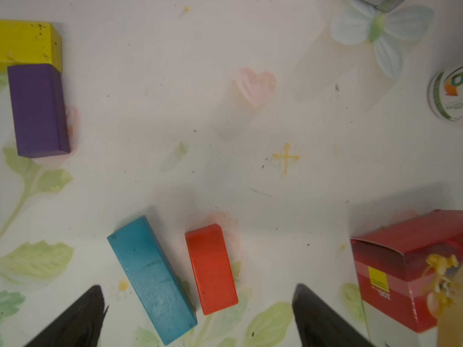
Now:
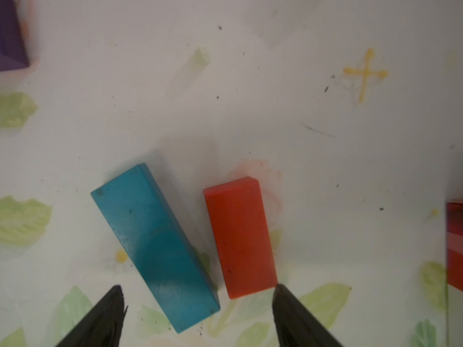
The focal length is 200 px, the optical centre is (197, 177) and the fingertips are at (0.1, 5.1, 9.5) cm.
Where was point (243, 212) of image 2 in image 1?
[212, 248]
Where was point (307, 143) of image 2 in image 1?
[253, 200]
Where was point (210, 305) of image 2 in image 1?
[189, 320]
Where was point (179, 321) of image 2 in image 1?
[166, 334]
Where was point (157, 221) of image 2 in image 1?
[152, 256]
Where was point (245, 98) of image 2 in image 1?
[211, 172]
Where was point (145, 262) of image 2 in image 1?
[142, 288]
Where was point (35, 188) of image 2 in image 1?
[63, 234]
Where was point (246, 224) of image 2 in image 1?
[214, 257]
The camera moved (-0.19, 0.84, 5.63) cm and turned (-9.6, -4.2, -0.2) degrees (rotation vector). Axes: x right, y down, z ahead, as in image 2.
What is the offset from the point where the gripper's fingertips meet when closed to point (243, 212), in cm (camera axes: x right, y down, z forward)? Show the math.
In image 1: (212, 248)
Lens distortion: small, but non-square pixels can throw off triangulation
Depth by eye ≈ 10.7 cm
Right of the camera = (x - centre x) · depth / focal length = (243 - 197) · 10.7 / 200 = 2.5 cm
Down from the camera = (y - centre y) · depth / focal length = (212 - 177) · 10.7 / 200 = 1.9 cm
From the fingertips = (right, down, depth) - fingertips = (2.5, 1.9, 10.7) - (0.1, 5.1, 9.5) = (2.4, -3.2, 1.2) cm
Would closing now pinch that exact spot? no
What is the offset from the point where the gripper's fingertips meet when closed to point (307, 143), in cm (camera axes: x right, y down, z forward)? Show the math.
In image 1: (253, 200)
Lens distortion: small
Without the rotation = (253, 200) rotated by (9.6, 4.2, 0.2) degrees = (269, 167)
Shift in x = 269 - 307 = -38 px
Pixels from centre = 269 - 197 = 72 px
Depth = (focal length · move right - pixels from centre · move ahead) / shift = (200 · (-0.19) - 72 · 5.63) / (-38) = (-38 - 405.36) / (-38) = -443.36 / (-38) = 11.7 cm
Right of the camera = (x - centre x) · depth / focal length = (307 - 197) · 11.7 / 200 = 6.4 cm
Down from the camera = (y - centre y) · depth / focal length = (143 - 177) · 11.7 / 200 = -2.0 cm
From the fingertips = (right, down, depth) - fingertips = (6.4, -2.0, 11.7) - (0.1, 5.1, 9.5) = (6.3, -7.1, 2.2) cm
Would closing now pinch that exact spot? no
